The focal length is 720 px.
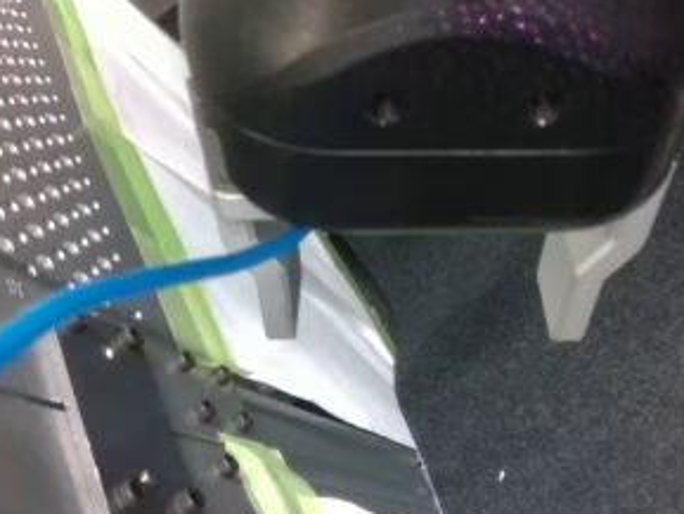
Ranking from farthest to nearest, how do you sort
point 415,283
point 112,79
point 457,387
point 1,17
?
point 415,283, point 457,387, point 112,79, point 1,17

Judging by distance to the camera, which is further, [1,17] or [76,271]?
[1,17]

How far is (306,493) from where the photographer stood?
0.349 meters

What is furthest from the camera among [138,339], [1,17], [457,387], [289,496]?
[457,387]

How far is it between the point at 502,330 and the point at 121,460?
48.1cm

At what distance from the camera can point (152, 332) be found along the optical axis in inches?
13.75

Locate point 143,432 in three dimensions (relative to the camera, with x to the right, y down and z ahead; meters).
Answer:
(-0.077, 0.068, 0.279)

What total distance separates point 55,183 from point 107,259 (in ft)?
0.161

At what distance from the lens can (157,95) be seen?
0.694 meters

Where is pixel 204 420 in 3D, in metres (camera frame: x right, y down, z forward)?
(-0.063, 0.075, 0.329)

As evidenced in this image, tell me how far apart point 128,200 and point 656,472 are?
0.433m

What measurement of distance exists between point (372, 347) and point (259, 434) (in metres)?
0.376

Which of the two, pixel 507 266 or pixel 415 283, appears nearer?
pixel 507 266

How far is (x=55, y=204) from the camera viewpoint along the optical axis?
0.357 metres

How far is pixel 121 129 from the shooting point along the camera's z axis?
518mm

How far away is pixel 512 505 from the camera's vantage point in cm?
56.4

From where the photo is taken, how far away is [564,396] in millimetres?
606

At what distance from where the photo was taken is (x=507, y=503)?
56.6cm

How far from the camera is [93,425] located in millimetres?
256

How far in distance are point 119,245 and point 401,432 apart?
326 mm

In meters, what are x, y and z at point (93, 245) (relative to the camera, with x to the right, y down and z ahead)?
(-0.122, -0.006, 0.360)

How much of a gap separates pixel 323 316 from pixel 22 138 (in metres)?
0.330

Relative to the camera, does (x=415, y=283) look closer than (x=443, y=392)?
No
